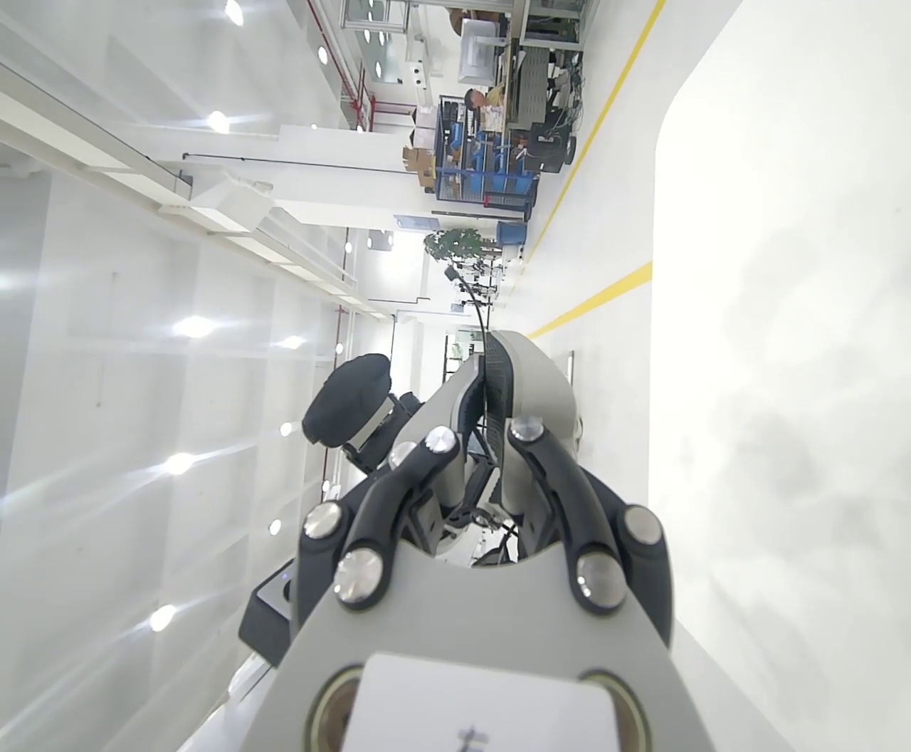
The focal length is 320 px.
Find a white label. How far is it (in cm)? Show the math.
Pixel: (413, 703)
Opposite edges: (355, 702), (611, 702)
Apparent size = 611 - 355 = 256 px
True size ≈ 3.5 cm
Distance = focal length * true size / apparent size = 320 * 3.5 / 256 = 4.4 cm
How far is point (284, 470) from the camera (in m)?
5.64
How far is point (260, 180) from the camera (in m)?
4.32
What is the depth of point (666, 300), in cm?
37.9
